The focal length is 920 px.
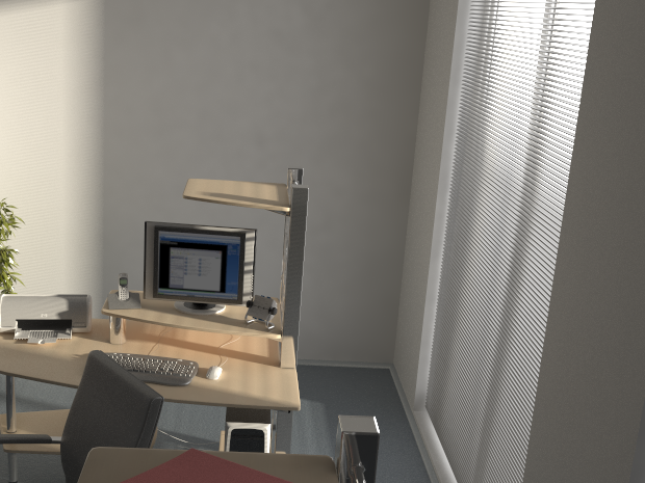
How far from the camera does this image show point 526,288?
3.64 metres

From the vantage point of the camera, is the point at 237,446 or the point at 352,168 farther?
the point at 352,168

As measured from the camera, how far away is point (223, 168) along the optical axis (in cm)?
580

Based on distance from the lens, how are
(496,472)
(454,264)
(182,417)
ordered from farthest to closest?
(182,417), (454,264), (496,472)

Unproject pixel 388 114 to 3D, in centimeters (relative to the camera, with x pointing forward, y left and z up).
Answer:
(579, -41, 79)

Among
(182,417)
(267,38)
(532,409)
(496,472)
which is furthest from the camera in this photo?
(267,38)

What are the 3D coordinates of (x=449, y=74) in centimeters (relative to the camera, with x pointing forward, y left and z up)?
(497, -68, 89)

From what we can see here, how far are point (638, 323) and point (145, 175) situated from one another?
3.89m

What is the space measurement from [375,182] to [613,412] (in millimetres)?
3443

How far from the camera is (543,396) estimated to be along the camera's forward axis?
318 centimetres

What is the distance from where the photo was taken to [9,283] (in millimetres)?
5572

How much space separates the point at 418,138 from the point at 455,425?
1.91 meters

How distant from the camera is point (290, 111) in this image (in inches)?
226

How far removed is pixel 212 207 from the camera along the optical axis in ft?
19.2

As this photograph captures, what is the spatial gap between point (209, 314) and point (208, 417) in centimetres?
117

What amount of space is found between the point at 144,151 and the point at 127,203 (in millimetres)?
351

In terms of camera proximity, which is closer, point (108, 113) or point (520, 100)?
point (520, 100)

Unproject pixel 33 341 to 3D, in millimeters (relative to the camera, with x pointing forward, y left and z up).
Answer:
(4197, 1329, -460)

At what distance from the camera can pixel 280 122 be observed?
5752 millimetres

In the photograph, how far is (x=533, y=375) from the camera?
351cm

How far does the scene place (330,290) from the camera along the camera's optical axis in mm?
6053

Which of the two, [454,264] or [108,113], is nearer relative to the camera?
[454,264]

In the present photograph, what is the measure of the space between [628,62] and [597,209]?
438mm
